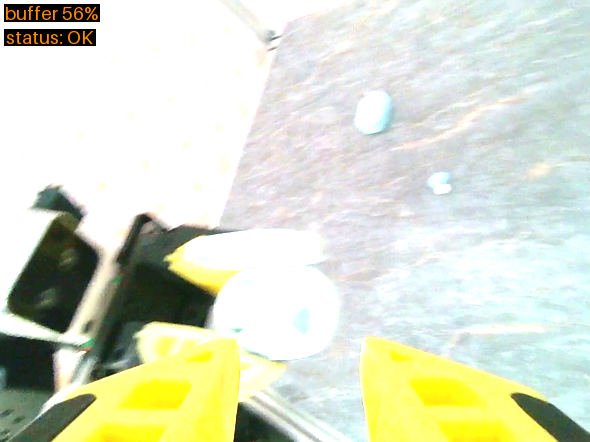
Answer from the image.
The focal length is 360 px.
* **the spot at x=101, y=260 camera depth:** 0.17m
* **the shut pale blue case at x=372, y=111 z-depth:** 0.54m
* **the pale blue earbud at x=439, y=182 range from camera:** 0.45m
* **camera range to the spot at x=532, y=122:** 0.41m
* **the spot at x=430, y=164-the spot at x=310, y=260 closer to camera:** the spot at x=310, y=260
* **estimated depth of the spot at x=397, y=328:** 0.44m
